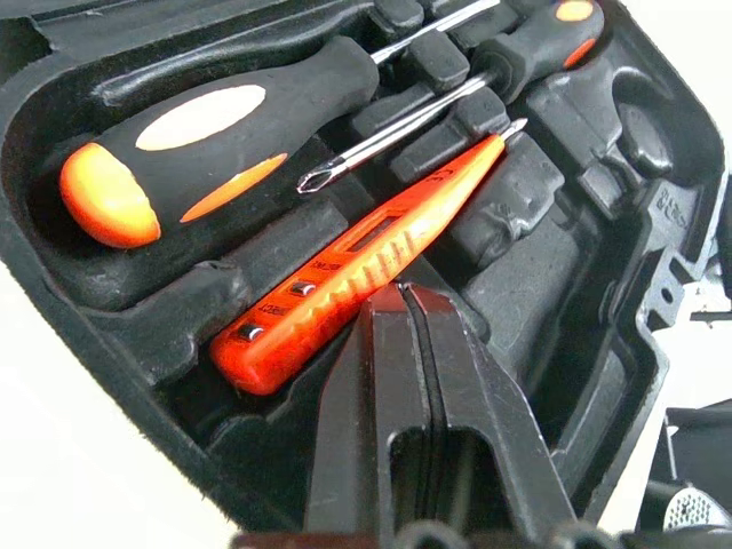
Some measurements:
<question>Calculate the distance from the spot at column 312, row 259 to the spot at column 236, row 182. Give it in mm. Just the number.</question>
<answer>24</answer>
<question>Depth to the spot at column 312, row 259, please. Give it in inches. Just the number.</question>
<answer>4.1</answer>
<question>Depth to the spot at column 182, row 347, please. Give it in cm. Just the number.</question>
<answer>8.4</answer>
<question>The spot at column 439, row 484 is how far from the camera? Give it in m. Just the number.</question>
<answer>0.062</answer>
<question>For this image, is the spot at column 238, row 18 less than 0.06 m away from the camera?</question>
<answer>No.</answer>
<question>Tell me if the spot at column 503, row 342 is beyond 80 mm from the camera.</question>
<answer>Yes.</answer>
